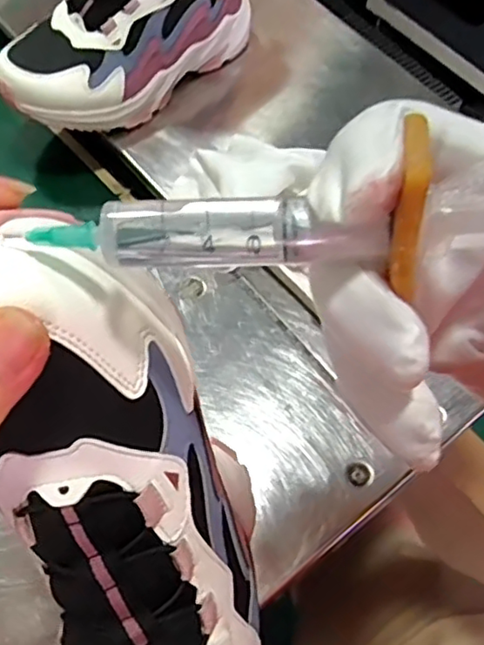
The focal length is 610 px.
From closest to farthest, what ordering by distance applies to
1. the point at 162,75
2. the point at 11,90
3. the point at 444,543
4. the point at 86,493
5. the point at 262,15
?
the point at 86,493, the point at 11,90, the point at 162,75, the point at 262,15, the point at 444,543

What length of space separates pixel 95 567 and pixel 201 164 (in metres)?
0.369

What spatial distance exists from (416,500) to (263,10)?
71.6 centimetres

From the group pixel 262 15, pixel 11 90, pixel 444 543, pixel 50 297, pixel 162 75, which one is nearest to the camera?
pixel 50 297

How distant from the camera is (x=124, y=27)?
49.9 cm

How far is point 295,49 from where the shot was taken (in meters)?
0.633

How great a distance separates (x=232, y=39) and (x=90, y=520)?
518 mm

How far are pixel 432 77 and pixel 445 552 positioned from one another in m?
1.390

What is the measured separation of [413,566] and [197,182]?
39.4 cm

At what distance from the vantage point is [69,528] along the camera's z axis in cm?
19.2

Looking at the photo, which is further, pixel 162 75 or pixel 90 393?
pixel 162 75

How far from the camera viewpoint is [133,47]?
0.508 metres

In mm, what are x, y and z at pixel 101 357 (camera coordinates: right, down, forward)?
(-40, 10, 173)

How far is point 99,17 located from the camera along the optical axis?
493 mm

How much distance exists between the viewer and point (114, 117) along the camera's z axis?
1.715ft

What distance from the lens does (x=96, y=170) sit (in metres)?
0.562

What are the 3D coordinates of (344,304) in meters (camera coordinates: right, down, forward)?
(0.024, -0.004, 0.149)

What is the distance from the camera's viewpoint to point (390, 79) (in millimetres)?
597

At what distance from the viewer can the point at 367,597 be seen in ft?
1.832

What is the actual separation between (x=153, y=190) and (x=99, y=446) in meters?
0.368

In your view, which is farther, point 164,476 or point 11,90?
point 11,90

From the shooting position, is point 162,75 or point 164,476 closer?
point 164,476

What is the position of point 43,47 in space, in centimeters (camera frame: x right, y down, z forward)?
(-15.9, -21.8, 49.1)
